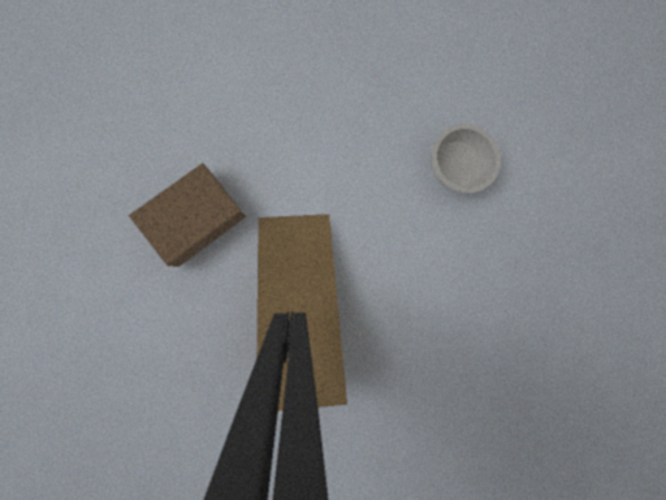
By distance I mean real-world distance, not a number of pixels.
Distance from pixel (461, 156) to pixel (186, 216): 199 mm
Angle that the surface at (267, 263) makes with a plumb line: 69 degrees
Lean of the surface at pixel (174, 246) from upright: 89 degrees
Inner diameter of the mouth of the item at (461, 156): 43 mm
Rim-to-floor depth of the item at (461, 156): 13 mm
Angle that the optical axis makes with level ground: 83 degrees
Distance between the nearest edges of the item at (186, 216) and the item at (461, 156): 135 mm
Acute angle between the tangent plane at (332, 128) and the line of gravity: 90 degrees
